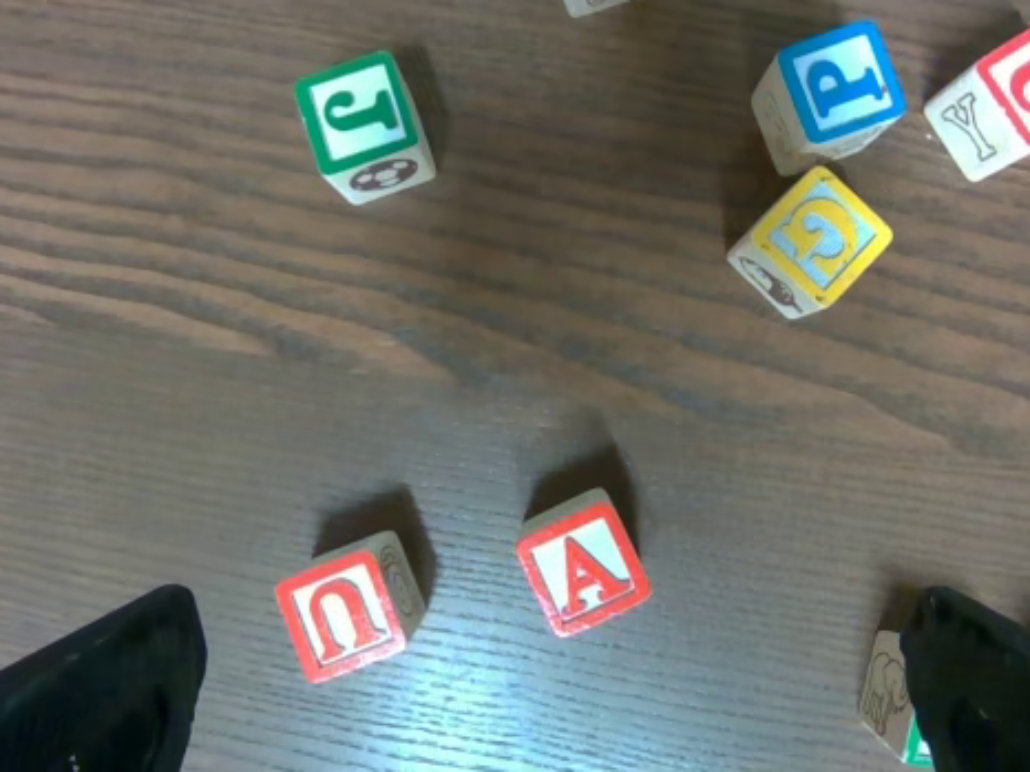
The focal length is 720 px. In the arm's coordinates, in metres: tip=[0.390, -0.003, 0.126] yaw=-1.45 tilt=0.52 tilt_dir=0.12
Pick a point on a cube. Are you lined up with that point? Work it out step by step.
Cube: at (577, 574)
Where the gripper would land: (543, 517)
Offset right in the picture: about 0.010 m
Offset up in the picture: about -0.015 m
Picture right, in the arm's axes = (cos(yaw), sin(yaw)) = (cos(-1.45), sin(-1.45)) = (0.121, -0.993)
Picture up, in the arm's axes = (-sin(yaw), cos(yaw)) = (0.993, 0.121)
Move = offset right * picture right + offset up * picture up = 0.010 * (0.121, -0.993) + (-0.015) * (0.993, 0.121) = (-0.014, -0.012) m
Goal = tip + move = (0.390, -0.003) + (-0.014, -0.012) = (0.376, -0.015) m
Distance to move = sqrt((-0.014)^2 + (-0.012)^2) = 0.018 m
Lined up (within 0.02 m)? 0.018 < 0.02, so yes
